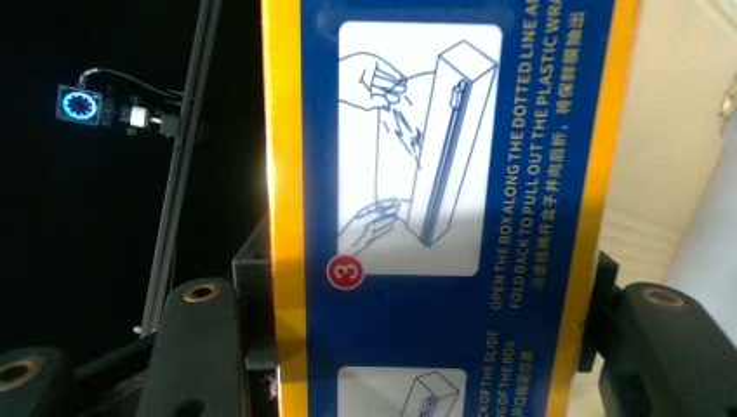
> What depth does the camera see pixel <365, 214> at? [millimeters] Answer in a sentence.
Pixel <365, 214> appears at a camera distance of 63 millimeters.
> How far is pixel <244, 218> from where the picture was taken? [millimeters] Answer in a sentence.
From the viewpoint of this photo, pixel <244, 218> is 970 millimeters away.
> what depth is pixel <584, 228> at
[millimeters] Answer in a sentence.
The range from the camera to pixel <584, 228> is 63 millimeters.
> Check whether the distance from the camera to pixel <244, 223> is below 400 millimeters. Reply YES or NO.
NO.
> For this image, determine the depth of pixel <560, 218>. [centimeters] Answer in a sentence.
Measured from the camera, pixel <560, 218> is 6 centimeters away.
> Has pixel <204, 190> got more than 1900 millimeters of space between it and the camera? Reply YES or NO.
NO.
